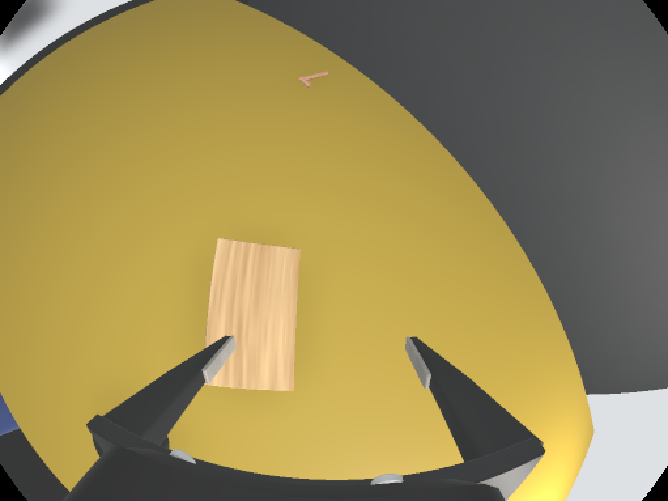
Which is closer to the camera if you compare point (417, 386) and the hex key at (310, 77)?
point (417, 386)
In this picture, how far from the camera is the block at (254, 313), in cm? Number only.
14.3
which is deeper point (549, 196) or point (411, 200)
point (549, 196)
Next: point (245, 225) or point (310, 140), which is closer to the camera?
point (245, 225)
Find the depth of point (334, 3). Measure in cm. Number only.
35.8
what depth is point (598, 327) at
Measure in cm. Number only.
39.7
